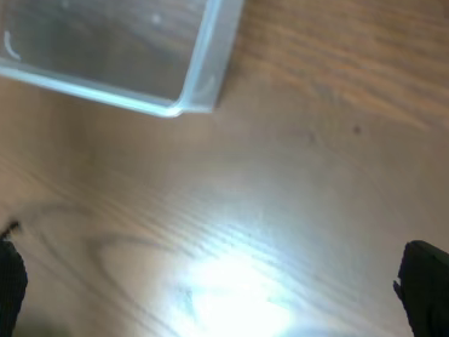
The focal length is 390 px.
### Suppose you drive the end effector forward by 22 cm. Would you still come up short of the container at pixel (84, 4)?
yes

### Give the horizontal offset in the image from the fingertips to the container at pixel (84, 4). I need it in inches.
5.6 in to the left

